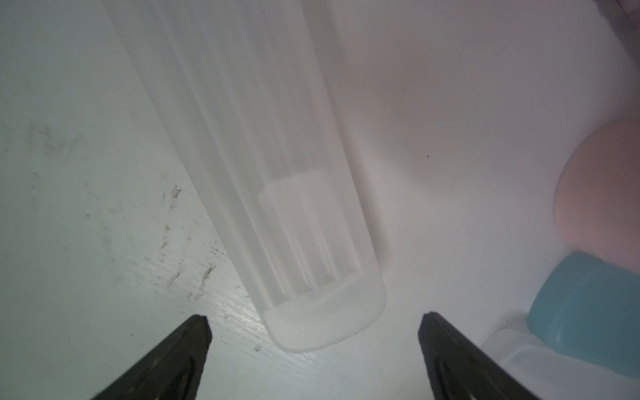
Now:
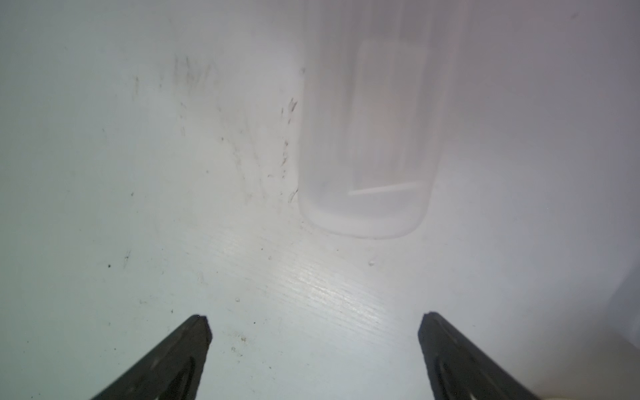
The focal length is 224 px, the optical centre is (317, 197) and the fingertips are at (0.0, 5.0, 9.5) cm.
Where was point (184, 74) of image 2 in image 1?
[42, 142]
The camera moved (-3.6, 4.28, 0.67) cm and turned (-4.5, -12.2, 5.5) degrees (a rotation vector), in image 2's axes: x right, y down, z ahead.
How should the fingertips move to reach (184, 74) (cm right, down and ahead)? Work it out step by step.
Same point in image 1: (42, 142)
Lens distortion: small
Corrected for the turn = (42, 142) rotated by (4.5, 12.2, -5.5) degrees = (131, 156)
Shift in y = 156 - 74 = 82 px
Pixels from centre = 156 - 197 = -41 px
Depth = (focal length * move down - pixels from centre * move ahead) / shift = (224 * 4.28 - (-41) * 0.67) / 82 = (958.72 - (-27.47)) / 82 = 986.19 / 82 = 12.0 cm
Right of the camera ~ -7.1 cm
Down from the camera ~ -6.2 cm
From the fingertips = (right, down, depth) - fingertips = (-7.1, -6.2, 12.0) - (0.0, 5.0, 9.5) = (-7.1, -11.2, 2.5) cm
Is that point where the fingertips would close? no
